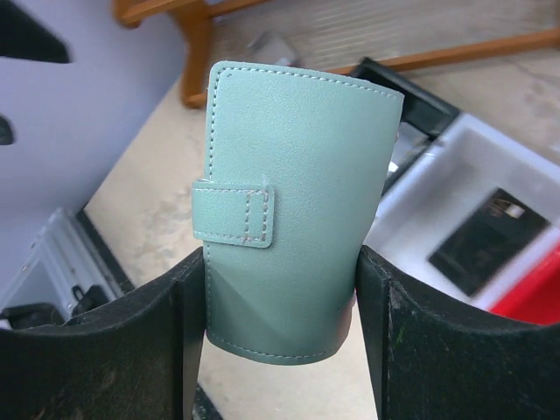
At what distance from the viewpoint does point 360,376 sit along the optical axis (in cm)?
35.7

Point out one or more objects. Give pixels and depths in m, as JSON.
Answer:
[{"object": "grey-green card holder", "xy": [293, 175], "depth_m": 0.109}, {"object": "black card", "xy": [490, 241], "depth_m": 0.331}]

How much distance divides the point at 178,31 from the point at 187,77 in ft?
0.41

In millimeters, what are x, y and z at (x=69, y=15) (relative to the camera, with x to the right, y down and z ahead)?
(-305, -281, 479)

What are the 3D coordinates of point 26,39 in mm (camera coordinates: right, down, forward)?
(-162, -109, 212)

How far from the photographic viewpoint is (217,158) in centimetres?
11.3

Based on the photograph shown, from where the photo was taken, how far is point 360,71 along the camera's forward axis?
0.35 m

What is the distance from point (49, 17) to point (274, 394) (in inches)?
22.62

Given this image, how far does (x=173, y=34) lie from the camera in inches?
23.30

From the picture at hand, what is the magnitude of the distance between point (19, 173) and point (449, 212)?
0.65 m

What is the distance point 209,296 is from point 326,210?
0.06 m

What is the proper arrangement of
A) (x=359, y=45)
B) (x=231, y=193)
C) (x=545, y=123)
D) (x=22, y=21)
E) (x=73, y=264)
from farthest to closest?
1. (x=73, y=264)
2. (x=359, y=45)
3. (x=545, y=123)
4. (x=22, y=21)
5. (x=231, y=193)

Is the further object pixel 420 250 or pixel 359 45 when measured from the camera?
pixel 359 45

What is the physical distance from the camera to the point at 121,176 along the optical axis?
604 millimetres

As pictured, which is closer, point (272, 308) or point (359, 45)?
point (272, 308)

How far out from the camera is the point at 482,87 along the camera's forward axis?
37.5 centimetres

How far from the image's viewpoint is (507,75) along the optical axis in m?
0.37

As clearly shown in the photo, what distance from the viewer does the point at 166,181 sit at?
21.64 inches
